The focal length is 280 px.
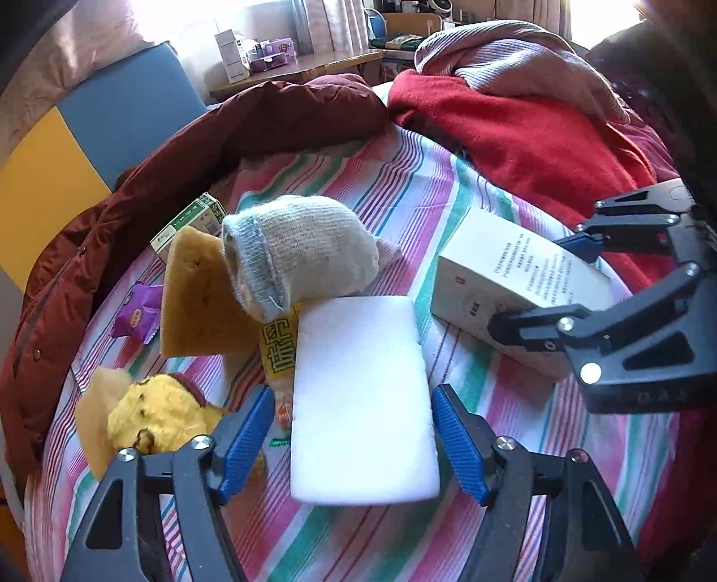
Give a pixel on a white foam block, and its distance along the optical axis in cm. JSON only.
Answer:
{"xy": [363, 403], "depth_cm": 10.6}

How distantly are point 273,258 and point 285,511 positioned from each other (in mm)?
126

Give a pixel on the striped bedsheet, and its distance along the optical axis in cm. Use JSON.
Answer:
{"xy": [448, 211], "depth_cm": 21.0}

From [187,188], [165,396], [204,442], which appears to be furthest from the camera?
[187,188]

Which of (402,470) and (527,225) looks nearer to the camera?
(402,470)

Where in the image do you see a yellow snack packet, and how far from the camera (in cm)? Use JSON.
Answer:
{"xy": [280, 349], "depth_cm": 14.2}

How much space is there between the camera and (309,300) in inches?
5.27

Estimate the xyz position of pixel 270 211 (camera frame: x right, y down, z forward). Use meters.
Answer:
(-0.037, -0.046, 0.115)

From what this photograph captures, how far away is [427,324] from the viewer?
0.16 meters

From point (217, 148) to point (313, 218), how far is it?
21.8 cm

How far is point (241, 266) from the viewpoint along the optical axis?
11.1 cm

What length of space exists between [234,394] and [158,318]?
0.09 meters

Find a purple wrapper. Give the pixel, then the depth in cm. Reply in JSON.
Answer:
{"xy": [136, 316], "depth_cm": 15.9}

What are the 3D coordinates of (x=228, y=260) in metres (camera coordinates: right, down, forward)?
(-0.057, -0.024, 0.117)

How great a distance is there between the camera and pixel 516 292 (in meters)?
0.11

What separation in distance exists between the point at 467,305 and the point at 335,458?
99mm

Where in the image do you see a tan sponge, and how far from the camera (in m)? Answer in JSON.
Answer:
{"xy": [197, 300], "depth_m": 0.125}

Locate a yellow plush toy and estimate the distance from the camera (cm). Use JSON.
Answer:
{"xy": [157, 417], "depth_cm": 8.7}

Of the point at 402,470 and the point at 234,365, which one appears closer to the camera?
the point at 402,470

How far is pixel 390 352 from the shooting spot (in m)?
0.12

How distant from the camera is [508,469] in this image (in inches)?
2.37

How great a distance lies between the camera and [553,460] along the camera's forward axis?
6.3cm

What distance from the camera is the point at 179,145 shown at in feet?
0.66
